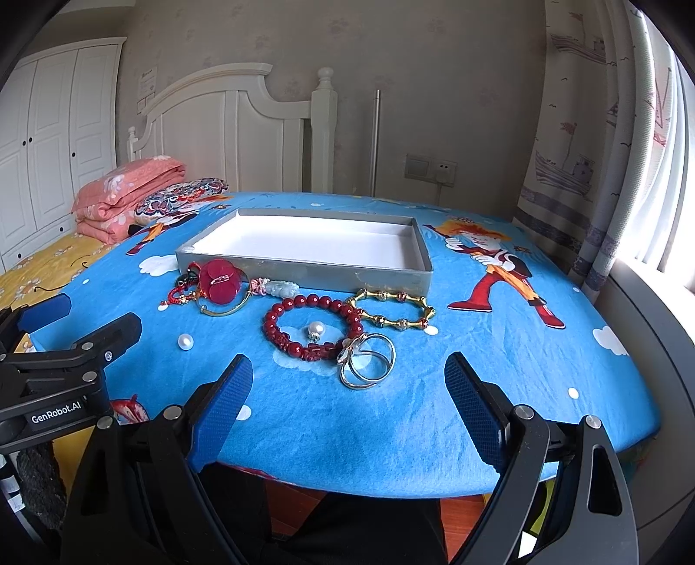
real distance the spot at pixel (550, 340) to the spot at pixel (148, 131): 196.2 cm.
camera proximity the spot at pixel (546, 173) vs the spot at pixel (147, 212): The spot at pixel (546, 173).
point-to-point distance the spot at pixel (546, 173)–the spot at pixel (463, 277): 42.7 cm.
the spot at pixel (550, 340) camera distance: 21.5 cm.
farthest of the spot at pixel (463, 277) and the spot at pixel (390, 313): The spot at pixel (463, 277).
